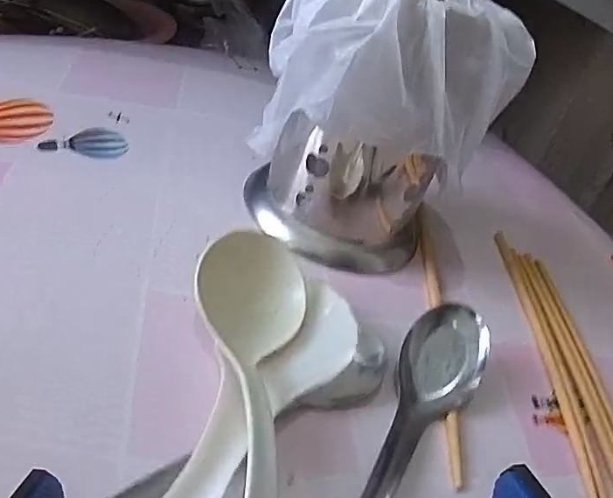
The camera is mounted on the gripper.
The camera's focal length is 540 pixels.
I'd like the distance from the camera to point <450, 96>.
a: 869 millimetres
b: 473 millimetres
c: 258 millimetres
c
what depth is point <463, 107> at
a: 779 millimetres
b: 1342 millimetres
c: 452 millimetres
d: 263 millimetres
d
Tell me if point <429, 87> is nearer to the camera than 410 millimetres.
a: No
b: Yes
b
